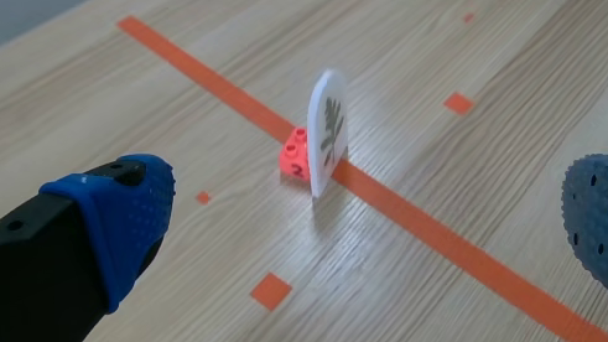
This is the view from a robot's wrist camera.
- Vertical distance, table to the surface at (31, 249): 9.2 inches
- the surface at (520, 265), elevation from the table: 0.0 inches
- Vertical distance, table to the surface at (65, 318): 8.6 inches
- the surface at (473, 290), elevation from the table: 0.0 inches
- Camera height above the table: 11.7 inches
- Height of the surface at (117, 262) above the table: 8.4 inches
